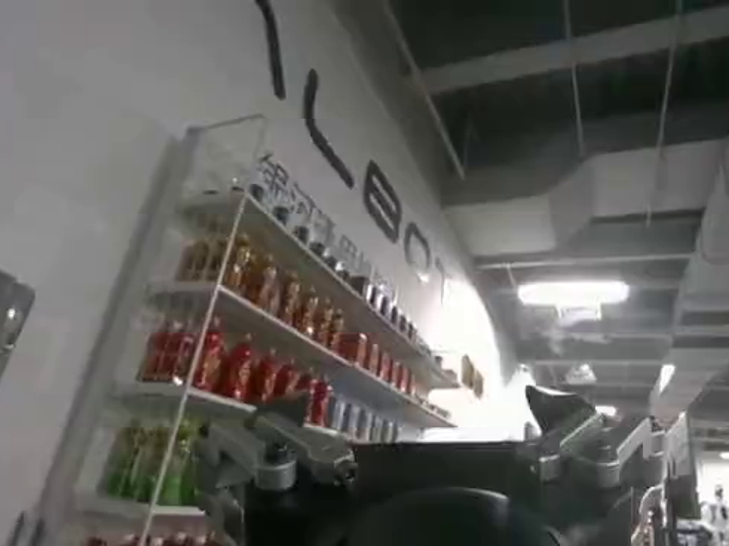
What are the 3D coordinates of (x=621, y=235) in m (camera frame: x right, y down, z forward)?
(2.926, -0.431, 5.394)

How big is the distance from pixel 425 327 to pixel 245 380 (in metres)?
2.756

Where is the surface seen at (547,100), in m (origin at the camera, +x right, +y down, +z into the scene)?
(1.707, -1.610, 4.493)

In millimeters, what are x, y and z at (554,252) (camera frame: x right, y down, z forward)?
(2221, -233, 5597)

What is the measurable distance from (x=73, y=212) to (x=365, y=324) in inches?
60.28

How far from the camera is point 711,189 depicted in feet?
14.741

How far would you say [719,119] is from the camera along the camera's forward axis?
3.999 m

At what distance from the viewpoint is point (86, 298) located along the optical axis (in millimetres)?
1519

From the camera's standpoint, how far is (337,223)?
2.983 metres

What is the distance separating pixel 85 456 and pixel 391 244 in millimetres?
2617

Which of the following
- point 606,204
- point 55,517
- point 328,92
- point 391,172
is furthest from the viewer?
point 606,204

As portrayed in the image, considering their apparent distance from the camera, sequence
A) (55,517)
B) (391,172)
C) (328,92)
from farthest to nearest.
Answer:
(391,172) > (328,92) > (55,517)

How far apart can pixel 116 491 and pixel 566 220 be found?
184.68 inches

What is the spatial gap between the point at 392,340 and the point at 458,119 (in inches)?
114.71

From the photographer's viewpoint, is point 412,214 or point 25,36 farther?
point 412,214

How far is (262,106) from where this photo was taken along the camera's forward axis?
236.3 cm

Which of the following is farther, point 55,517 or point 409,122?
point 409,122

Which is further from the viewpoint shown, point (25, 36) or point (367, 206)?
point (367, 206)

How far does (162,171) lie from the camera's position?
1.801 meters

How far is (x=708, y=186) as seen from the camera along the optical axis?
176.08 inches

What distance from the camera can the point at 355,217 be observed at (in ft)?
10.505

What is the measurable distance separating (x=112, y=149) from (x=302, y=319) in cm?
88.1

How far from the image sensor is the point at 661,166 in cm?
437.9
